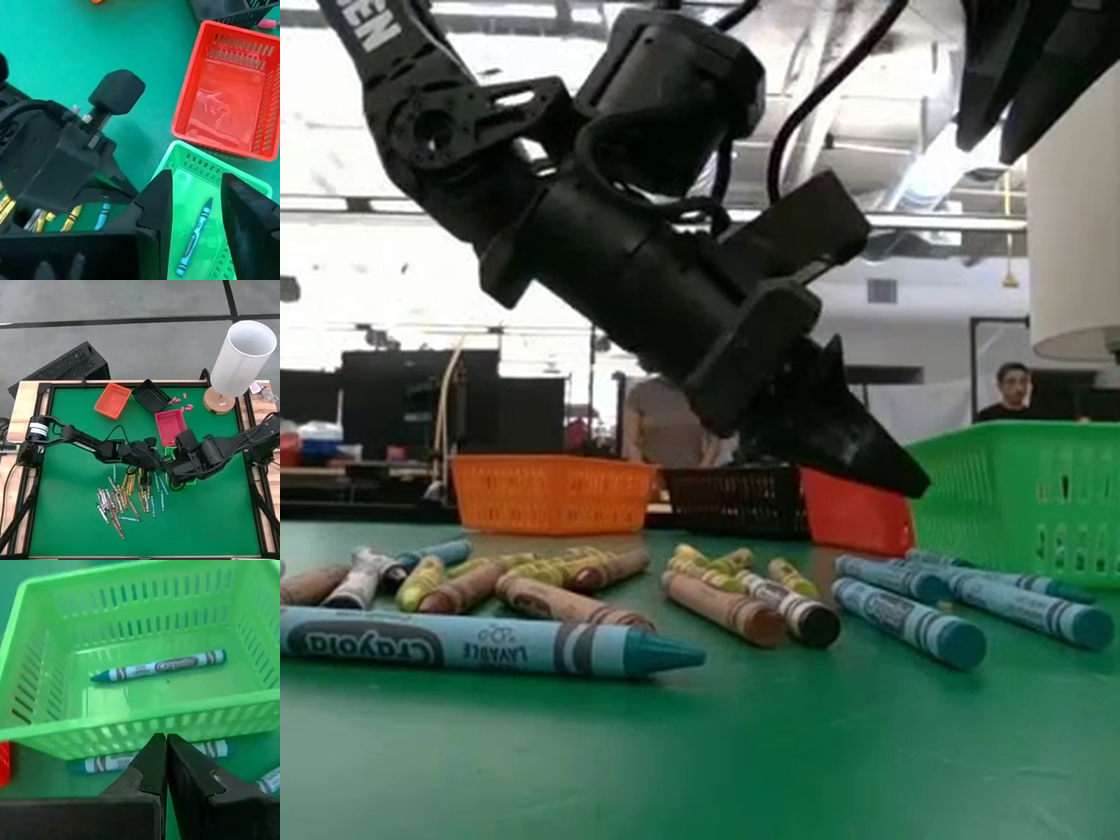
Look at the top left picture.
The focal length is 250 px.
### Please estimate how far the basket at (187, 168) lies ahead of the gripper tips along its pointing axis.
The basket at (187, 168): 6.9 in.

